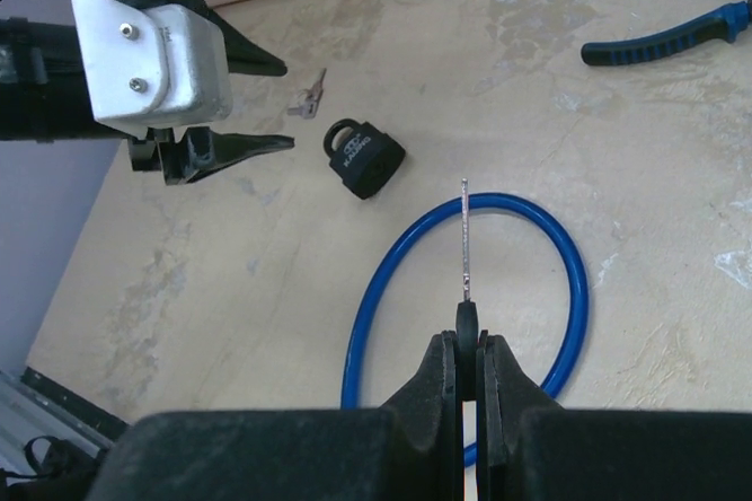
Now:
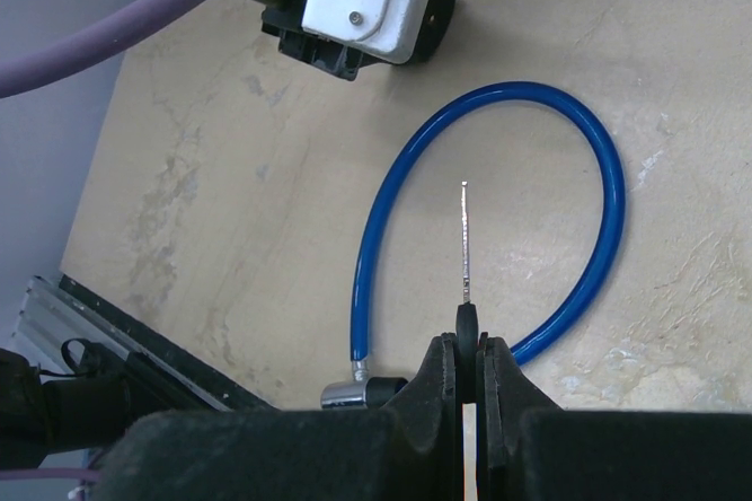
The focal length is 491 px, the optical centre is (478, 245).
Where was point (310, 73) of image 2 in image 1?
[303, 177]
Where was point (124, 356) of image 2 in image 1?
[94, 453]
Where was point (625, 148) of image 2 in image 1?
[586, 251]
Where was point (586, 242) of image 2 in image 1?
[557, 332]
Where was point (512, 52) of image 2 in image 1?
[487, 167]
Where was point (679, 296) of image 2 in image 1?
[638, 379]
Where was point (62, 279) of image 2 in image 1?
[25, 372]
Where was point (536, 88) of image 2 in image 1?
[508, 198]
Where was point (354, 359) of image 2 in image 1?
hidden
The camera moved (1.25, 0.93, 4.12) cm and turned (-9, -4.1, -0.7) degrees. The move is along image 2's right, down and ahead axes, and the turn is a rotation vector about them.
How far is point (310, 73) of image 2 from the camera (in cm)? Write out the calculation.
In image 1: (303, 177)
Lens distortion: small
Without the rotation = (303, 177) rotated by (9, 4.1, 0.7) degrees = (338, 96)
Parallax in x = 338 - 310 = 28 px
Pixels from centre = 338 - 478 = -140 px
Depth = (focal length * move right - pixels from centre * move ahead) / parallax = (491 * 1.25 - (-140) * 4.12) / 28 = (613.75 - (-576.8)) / 28 = 1190.55 / 28 = 42.5 cm
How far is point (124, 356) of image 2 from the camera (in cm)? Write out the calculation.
In image 1: (94, 453)
Lens distortion: small
Without the rotation = (94, 453) rotated by (9, 4.1, 0.7) degrees = (163, 355)
Parallax in x = 163 - 124 = 39 px
Pixels from centre = 163 - 478 = -315 px
Depth = (focal length * move right - pixels from centre * move ahead) / parallax = (491 * 1.25 - (-315) * 4.12) / 39 = (613.75 - (-1297.8)) / 39 = 1911.55 / 39 = 49.0 cm
